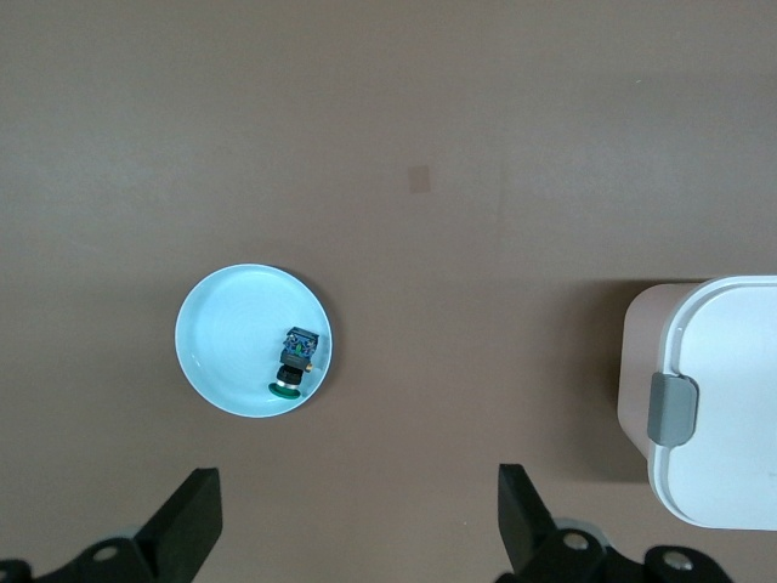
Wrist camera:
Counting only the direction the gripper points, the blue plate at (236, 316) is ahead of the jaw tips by 39.4 cm.
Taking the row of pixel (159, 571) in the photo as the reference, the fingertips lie above it.
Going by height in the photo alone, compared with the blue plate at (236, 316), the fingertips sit lower.
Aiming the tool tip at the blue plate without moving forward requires 17.6 cm left and 0.4 cm up.
